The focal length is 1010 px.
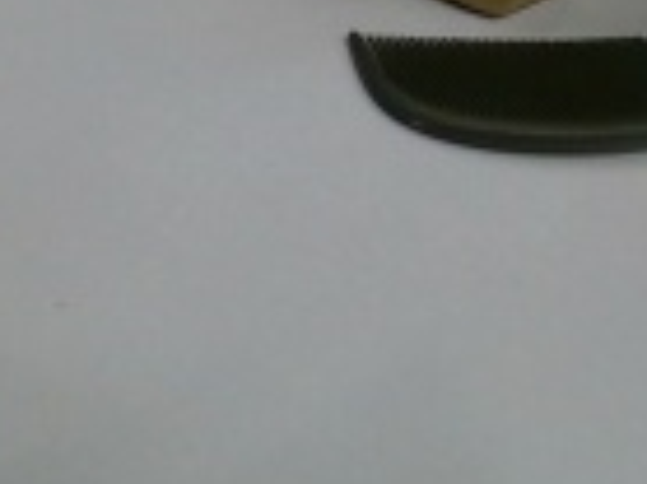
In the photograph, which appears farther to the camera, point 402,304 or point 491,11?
point 491,11

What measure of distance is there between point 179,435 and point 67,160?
0.248ft

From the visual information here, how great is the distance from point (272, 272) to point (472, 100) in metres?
0.092

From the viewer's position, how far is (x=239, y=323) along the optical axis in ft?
0.686

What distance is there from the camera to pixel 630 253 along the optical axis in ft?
0.858

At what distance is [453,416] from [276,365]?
0.036 m

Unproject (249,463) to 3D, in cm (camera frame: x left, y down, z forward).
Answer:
(1.4, 3.9, 18.7)

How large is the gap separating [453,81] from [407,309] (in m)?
0.090

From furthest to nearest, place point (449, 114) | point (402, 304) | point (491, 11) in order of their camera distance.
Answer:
point (491, 11), point (449, 114), point (402, 304)

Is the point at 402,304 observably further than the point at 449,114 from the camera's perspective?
No

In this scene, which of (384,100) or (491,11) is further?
(491,11)

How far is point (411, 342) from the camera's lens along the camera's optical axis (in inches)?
8.63

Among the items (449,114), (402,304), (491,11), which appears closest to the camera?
(402,304)

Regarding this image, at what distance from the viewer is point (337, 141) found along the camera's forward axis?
0.261m

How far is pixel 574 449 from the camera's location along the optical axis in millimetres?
211

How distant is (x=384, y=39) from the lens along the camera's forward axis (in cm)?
29.7

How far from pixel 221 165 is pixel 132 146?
0.86 inches

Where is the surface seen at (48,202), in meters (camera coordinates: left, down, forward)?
(0.061, -0.009, 0.218)

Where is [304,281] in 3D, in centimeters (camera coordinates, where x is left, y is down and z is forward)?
(0.5, 0.8, 22.3)

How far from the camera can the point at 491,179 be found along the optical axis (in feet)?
0.879

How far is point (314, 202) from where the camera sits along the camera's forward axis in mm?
242

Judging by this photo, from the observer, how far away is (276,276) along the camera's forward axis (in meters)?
0.221

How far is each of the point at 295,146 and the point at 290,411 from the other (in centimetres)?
8.1
